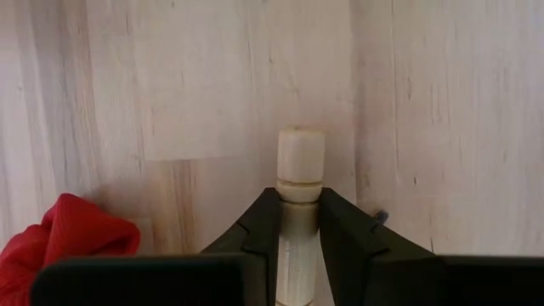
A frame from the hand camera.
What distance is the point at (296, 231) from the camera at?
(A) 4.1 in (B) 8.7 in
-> A
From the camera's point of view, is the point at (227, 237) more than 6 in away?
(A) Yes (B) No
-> B
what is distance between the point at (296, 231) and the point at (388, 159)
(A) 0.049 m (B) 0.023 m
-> A
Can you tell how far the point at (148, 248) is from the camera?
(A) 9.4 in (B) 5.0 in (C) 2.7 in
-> B
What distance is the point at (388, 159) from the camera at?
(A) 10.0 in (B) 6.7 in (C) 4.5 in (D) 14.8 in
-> C
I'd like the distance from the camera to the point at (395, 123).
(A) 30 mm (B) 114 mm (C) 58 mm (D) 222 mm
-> B
